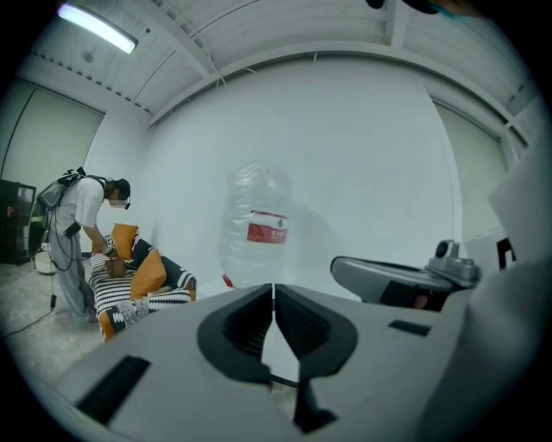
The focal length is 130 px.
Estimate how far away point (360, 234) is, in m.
0.55
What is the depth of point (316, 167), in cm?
64.6
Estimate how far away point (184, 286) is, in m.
0.79
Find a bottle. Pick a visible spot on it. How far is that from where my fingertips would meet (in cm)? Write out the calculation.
Where the fingertips would meet: pixel (284, 281), depth ≈ 11.0 cm
Bottle: pixel (255, 218), depth ≈ 41.1 cm
Forward = object depth − fingertip depth = 41.1 − 11.0 = 30.1 cm
Right of the fingertips ≈ -7.2 cm
Down from the fingertips ≈ -6.1 cm
Distance = √(forward² + right² + down²) = √(30.1² + (-7.2)² + (-6.1)²) = 31.5 cm
